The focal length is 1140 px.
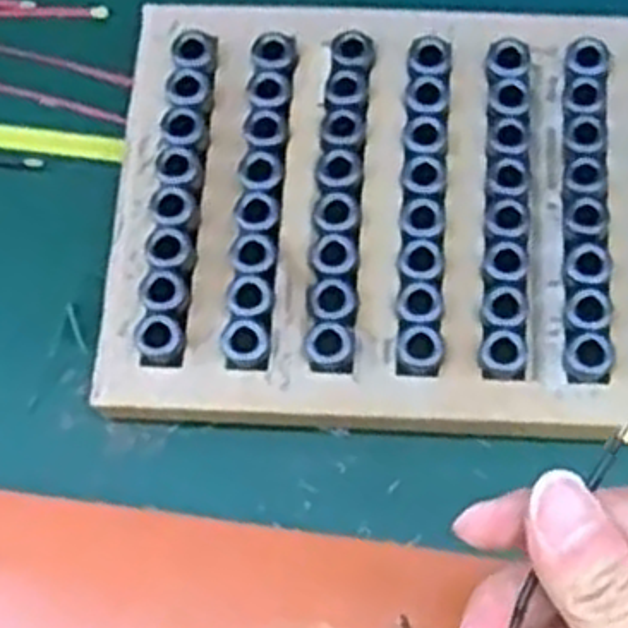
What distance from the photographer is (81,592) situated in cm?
41.5

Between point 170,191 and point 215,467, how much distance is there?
105 mm

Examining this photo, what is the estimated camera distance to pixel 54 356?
45.5cm

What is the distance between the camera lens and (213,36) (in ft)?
1.57

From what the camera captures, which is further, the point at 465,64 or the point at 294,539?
the point at 465,64

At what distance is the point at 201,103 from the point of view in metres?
0.46

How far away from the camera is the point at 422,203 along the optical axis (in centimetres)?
43.4

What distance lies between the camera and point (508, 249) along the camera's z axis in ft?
1.38

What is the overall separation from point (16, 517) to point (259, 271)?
0.13m

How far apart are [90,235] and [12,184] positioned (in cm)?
4.0

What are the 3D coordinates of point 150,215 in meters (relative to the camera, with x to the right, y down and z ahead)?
(-0.061, -0.036, 0.446)

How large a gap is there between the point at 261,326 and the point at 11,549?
0.12 m

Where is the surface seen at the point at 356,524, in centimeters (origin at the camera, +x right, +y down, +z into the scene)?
(1.5, 7.8, 41.7)

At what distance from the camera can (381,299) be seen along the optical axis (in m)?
0.42

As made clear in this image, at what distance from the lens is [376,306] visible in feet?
1.39

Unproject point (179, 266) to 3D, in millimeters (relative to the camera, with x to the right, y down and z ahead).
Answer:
(-49, -17, 435)

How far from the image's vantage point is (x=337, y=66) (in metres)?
0.46

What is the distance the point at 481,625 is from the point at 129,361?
19.0 centimetres

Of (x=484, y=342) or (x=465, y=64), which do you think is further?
(x=465, y=64)

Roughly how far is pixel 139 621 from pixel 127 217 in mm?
153
